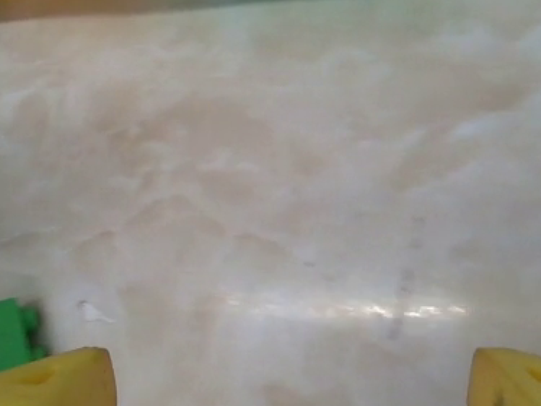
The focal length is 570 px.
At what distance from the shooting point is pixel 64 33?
24.8 cm

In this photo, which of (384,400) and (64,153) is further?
(64,153)

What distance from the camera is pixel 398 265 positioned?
177mm

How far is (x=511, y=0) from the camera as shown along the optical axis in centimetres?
17.6

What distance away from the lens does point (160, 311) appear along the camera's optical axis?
207mm

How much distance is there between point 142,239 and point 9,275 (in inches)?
2.55

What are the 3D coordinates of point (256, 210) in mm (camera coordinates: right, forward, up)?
(-5, 199, -2)

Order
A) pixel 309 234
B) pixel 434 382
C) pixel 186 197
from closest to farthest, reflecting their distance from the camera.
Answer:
pixel 434 382 < pixel 309 234 < pixel 186 197

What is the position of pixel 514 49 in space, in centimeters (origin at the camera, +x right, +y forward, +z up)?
(7.7, 17.3, 4.8)

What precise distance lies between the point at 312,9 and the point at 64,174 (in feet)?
0.394

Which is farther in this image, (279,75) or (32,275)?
(32,275)

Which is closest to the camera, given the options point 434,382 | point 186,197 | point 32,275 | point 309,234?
point 434,382

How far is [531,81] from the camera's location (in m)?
0.170

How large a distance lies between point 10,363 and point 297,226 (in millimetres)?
115

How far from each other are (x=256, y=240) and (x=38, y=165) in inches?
4.19

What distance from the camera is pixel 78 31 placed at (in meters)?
0.245

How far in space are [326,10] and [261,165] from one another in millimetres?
61

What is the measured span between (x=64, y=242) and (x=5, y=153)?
0.054 m

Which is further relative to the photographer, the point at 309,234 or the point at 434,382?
the point at 309,234

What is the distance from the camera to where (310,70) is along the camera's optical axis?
0.654ft

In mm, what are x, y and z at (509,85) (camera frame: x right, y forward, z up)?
(75, 172, 36)

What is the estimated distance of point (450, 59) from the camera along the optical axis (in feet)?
0.592

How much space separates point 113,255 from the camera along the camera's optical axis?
0.219 metres
